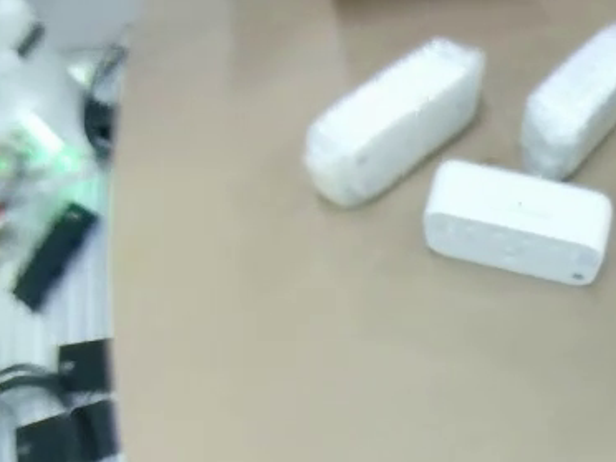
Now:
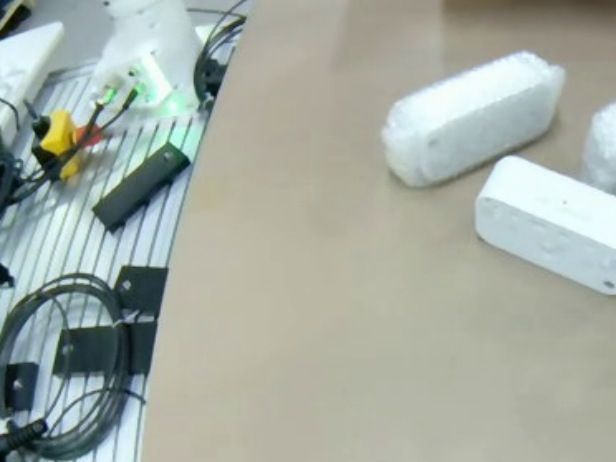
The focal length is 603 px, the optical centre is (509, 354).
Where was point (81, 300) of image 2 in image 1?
[27, 393]
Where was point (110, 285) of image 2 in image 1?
[51, 370]
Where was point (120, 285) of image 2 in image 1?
[62, 368]
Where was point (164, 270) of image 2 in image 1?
[106, 341]
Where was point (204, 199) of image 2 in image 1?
[129, 267]
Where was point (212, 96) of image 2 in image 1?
[107, 143]
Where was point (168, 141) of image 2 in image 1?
[71, 199]
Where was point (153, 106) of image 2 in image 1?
[46, 166]
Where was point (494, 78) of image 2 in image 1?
[414, 77]
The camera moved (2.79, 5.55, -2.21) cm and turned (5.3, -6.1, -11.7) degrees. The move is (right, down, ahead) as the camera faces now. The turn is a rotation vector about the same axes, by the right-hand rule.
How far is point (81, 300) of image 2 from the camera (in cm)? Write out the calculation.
Match in image 1: (27, 393)
Lens distortion: too large to triangulate
Depth by eye ≈ 62.5 cm
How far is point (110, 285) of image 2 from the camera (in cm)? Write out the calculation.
Match in image 1: (51, 370)
Lens distortion: too large to triangulate
Depth by eye ≈ 63.9 cm
